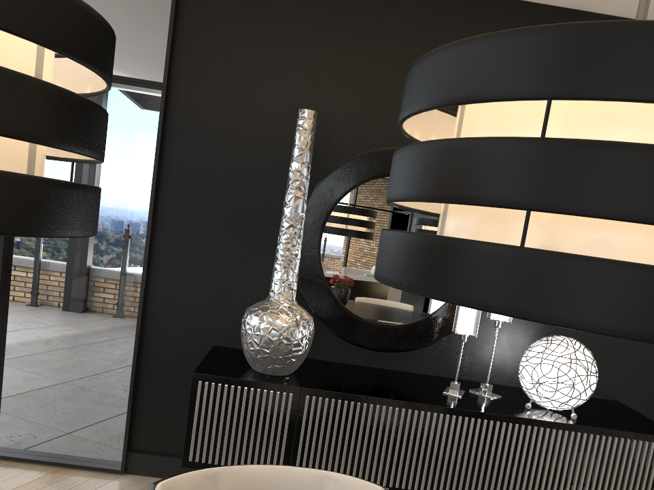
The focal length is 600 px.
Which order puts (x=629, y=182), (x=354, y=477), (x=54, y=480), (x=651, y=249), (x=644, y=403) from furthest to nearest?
(x=644, y=403) > (x=54, y=480) > (x=354, y=477) > (x=651, y=249) > (x=629, y=182)

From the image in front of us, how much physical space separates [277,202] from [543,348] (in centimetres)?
149

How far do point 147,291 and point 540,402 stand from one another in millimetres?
2036

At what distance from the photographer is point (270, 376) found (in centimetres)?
270

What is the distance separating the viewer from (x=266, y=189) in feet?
10.3

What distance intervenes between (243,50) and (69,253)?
136cm

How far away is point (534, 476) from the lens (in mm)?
2631

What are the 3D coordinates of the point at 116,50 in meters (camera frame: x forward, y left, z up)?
(3.08, 1.05, 0.96)

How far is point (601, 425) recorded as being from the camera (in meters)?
2.68

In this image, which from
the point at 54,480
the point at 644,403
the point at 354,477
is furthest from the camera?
the point at 644,403

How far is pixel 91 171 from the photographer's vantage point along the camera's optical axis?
310 cm

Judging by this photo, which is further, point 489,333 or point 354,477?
point 489,333

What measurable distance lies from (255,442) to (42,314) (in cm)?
139

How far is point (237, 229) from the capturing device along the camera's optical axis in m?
3.14

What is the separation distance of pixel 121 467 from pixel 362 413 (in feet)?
4.70

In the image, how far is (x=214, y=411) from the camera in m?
2.57

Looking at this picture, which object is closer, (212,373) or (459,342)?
(212,373)

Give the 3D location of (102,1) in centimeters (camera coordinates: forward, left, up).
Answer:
(307, 111, 119)

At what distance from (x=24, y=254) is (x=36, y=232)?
2755 mm

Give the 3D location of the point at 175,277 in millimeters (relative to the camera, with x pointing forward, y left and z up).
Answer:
(3140, 797, -172)

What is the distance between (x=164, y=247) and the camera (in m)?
3.13

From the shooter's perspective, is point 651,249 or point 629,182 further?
point 651,249

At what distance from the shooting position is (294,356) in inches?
106
